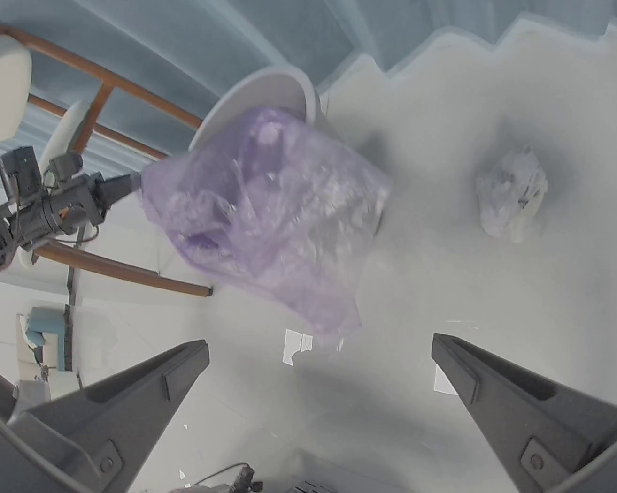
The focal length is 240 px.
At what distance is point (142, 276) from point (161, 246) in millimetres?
426

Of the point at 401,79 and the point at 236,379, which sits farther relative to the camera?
the point at 236,379

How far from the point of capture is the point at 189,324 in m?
0.649

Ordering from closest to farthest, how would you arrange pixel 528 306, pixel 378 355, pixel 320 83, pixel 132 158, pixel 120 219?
pixel 528 306 < pixel 378 355 < pixel 320 83 < pixel 132 158 < pixel 120 219

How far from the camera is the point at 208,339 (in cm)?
58.8

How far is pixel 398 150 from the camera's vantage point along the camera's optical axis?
14.90 inches

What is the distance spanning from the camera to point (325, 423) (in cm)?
37.1

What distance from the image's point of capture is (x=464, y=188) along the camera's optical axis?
12.10 inches

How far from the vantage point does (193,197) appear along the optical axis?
0.204 m

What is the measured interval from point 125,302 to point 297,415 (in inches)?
41.44

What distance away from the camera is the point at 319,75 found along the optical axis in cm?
45.3

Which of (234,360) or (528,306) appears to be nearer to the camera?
(528,306)

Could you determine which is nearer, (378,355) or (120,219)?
(378,355)

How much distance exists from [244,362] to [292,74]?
528 millimetres

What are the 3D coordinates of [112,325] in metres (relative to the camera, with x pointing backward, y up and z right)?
(-1.125, -0.454, -1.081)

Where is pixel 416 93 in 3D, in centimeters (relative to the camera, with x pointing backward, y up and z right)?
(-37.0, 27.8, 19.7)

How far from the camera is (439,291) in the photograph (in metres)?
0.311

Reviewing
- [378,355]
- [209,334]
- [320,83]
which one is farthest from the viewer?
[209,334]

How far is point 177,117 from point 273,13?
34.3 centimetres

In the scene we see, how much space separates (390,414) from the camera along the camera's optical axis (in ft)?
1.035

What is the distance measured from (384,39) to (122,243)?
1.477m

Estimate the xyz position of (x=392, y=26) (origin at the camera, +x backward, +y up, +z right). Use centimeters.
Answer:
(-29.9, 36.5, 13.7)

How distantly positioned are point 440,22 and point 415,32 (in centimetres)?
6.9
